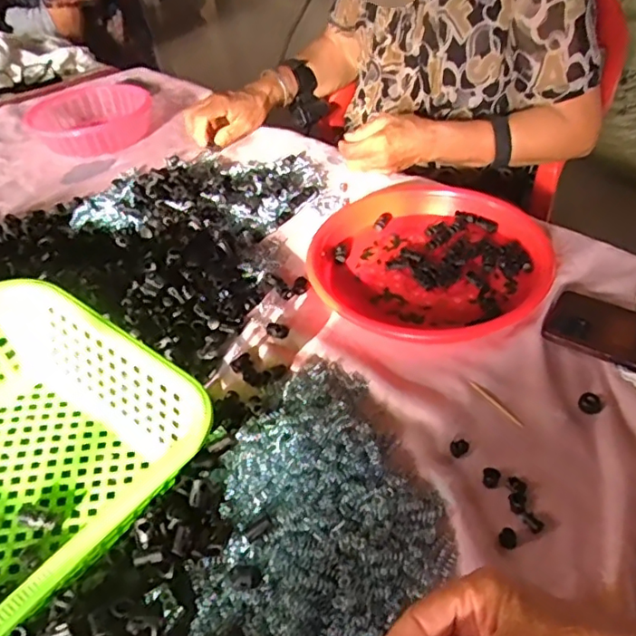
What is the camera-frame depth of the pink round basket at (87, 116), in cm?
87.6
